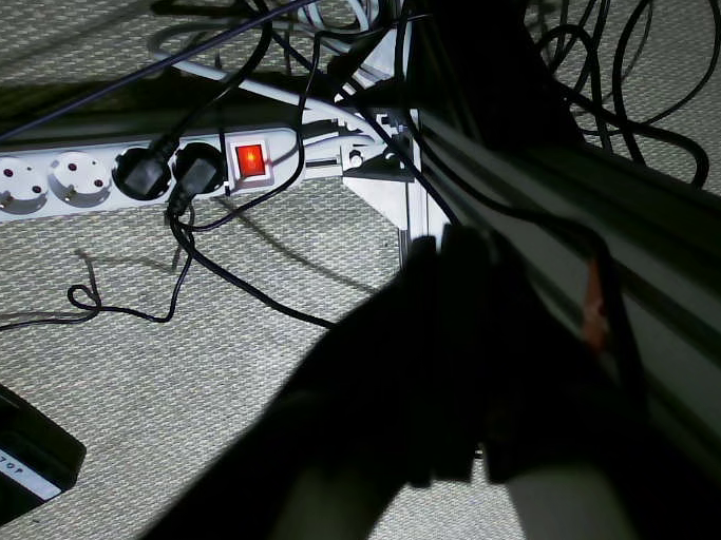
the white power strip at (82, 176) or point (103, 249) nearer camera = white power strip at (82, 176)
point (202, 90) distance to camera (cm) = 50.4
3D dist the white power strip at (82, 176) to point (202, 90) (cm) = 11.5
